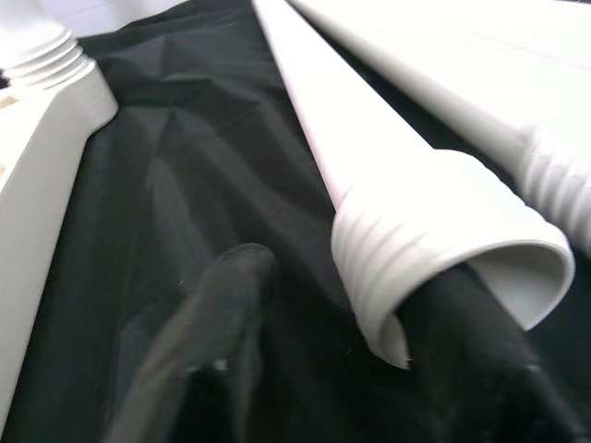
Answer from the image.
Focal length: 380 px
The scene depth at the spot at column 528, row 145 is 10.4 cm.
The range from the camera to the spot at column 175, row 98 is 24.4 cm.
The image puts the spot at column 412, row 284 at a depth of 6.5 cm.
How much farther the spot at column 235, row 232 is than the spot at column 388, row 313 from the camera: 7.5 cm.
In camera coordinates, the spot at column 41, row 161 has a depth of 19.3 cm.
